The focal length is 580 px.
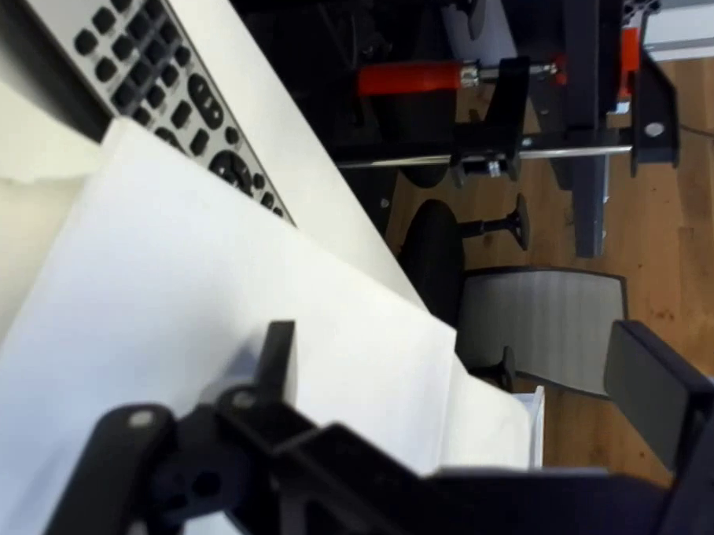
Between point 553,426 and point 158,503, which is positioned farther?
point 553,426

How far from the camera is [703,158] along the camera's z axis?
7.176 feet

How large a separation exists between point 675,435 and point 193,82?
0.575 ft

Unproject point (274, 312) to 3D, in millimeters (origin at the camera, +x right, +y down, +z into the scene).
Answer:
(-25, 13, 172)

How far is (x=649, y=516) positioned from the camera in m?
0.082

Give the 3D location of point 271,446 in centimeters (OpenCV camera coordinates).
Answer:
(-1.4, 3.0, 9.6)

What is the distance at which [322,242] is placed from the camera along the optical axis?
0.346 metres

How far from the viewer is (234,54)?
0.817 ft

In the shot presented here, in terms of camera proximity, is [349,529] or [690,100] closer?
[349,529]

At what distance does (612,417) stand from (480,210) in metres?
0.863

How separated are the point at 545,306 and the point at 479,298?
194 mm

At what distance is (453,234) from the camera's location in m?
1.804

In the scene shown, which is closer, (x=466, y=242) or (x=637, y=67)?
(x=637, y=67)

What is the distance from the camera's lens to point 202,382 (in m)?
0.150

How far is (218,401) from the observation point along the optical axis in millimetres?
112

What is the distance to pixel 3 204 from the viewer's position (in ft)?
0.512

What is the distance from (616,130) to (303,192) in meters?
0.189
